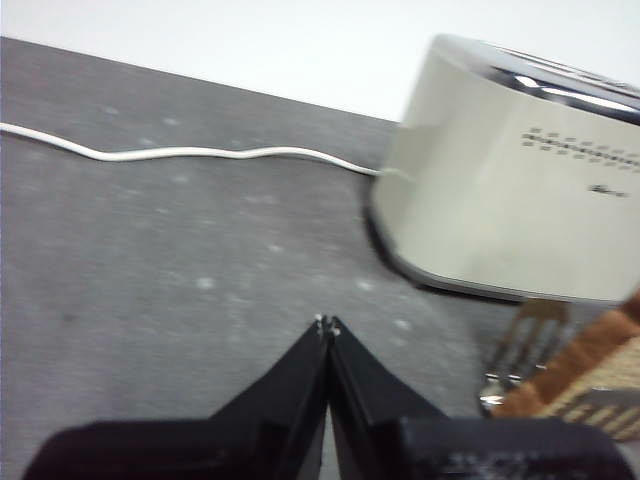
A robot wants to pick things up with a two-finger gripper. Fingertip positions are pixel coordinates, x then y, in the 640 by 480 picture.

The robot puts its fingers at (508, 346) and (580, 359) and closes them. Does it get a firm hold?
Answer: No

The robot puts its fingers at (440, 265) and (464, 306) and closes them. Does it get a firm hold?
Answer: No

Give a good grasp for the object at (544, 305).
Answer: [[494, 326], [564, 334]]

